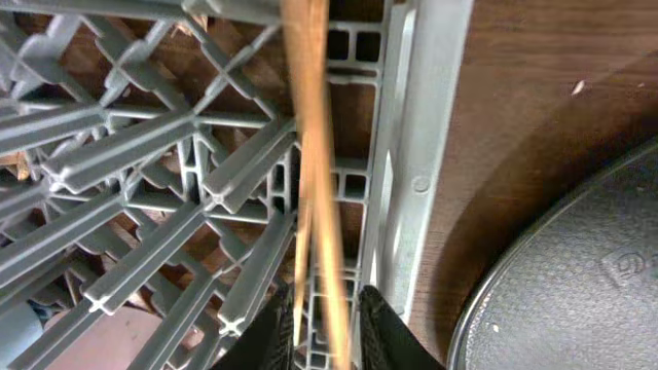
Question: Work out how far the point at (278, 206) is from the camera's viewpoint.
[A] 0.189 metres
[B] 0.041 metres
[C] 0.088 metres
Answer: [A]

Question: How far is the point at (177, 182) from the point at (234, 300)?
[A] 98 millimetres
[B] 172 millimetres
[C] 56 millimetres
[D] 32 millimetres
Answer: [A]

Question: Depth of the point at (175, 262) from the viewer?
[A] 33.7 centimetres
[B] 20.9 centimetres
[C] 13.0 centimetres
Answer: [B]

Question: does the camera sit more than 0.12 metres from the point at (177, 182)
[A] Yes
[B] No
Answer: [A]

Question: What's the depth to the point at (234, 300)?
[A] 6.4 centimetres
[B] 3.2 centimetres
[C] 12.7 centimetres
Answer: [C]

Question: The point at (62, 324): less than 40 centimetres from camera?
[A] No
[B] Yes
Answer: [B]

